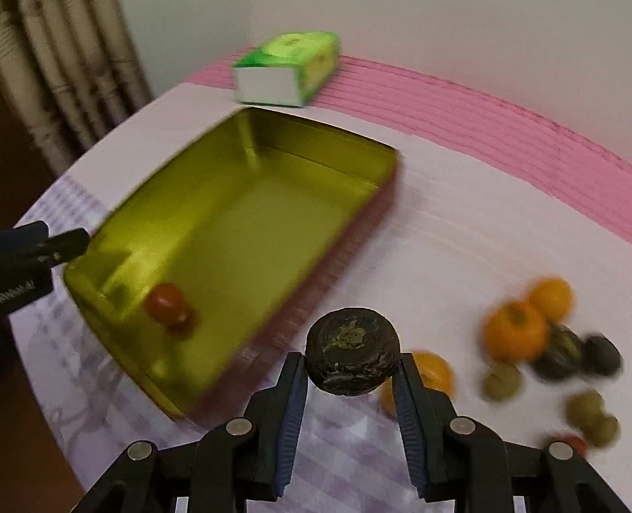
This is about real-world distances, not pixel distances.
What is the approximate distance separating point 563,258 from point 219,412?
283mm

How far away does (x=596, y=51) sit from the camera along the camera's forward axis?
0.23m

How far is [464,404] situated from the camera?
177mm

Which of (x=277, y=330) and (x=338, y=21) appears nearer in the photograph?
(x=277, y=330)

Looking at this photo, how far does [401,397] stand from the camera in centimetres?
9.5

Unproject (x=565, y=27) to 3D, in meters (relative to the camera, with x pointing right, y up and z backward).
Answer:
(0.277, 0.278, -0.240)

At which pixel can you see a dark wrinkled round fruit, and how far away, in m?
(352, 357), 0.105 m

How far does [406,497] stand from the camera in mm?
149

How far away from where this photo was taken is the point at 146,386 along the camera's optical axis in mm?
161

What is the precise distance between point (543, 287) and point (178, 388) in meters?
0.25

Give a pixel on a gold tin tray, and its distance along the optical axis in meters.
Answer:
(242, 212), 0.289 meters

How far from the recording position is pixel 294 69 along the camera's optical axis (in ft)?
1.14

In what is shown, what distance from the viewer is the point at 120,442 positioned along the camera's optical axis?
0.600 ft

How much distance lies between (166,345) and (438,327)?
0.19 meters

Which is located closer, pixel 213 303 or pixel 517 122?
pixel 213 303

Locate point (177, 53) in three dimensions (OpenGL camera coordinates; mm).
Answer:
(-378, 539, -722)

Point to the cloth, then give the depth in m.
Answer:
(351,507), 0.150 m

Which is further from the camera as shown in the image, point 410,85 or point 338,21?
point 338,21

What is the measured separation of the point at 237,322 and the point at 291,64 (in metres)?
0.29

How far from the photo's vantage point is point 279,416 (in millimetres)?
81
